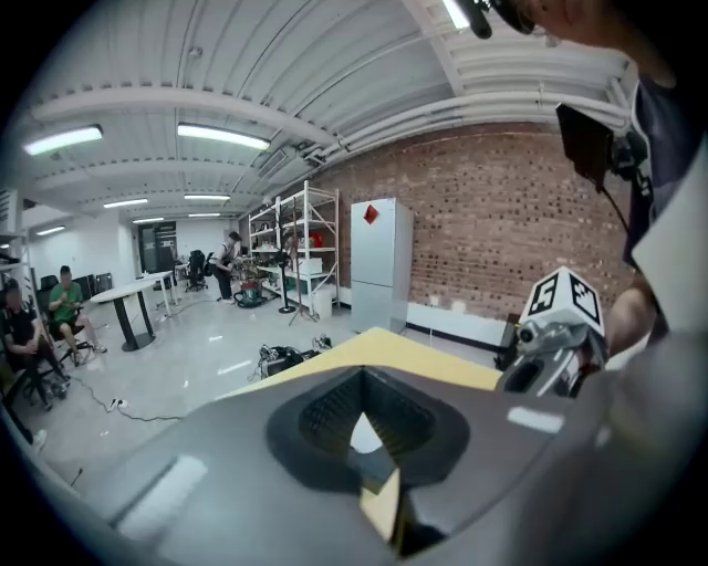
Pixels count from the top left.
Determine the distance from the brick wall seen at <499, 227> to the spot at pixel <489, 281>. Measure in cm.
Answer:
56.7
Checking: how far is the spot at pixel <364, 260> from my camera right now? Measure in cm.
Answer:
173.7
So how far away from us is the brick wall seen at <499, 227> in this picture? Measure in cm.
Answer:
133.3
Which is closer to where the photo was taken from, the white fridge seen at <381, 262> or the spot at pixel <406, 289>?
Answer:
white fridge seen at <381, 262>
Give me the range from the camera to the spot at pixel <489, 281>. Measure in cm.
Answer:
148.6
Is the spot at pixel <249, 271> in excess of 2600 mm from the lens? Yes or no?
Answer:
yes
